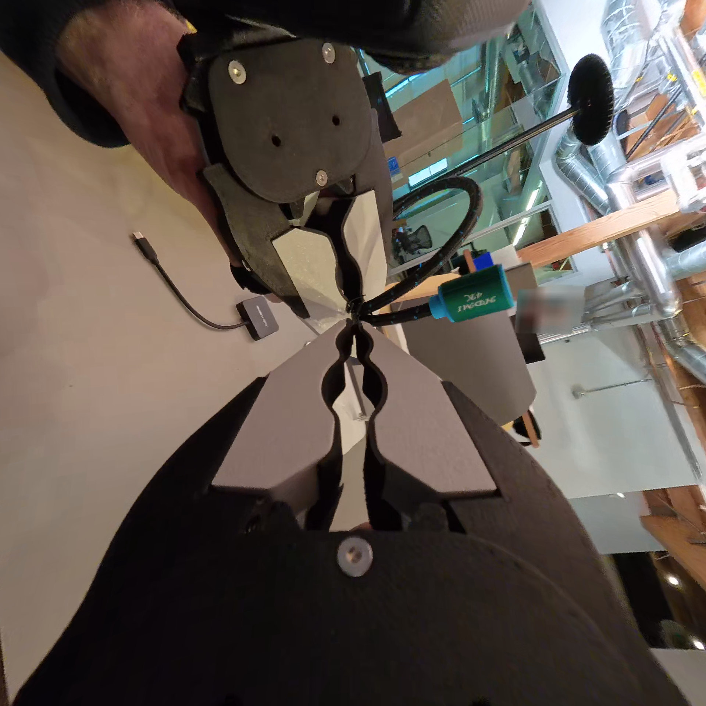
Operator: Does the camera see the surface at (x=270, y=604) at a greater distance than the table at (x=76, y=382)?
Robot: no
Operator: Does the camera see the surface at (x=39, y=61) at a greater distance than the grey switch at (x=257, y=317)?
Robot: no
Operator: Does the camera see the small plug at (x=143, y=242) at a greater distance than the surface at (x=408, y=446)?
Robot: yes
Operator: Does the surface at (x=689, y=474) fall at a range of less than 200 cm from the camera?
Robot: no
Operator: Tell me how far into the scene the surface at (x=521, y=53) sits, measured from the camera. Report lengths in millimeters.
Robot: around 3914 mm
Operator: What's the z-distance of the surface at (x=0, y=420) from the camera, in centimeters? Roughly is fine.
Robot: around 19 cm
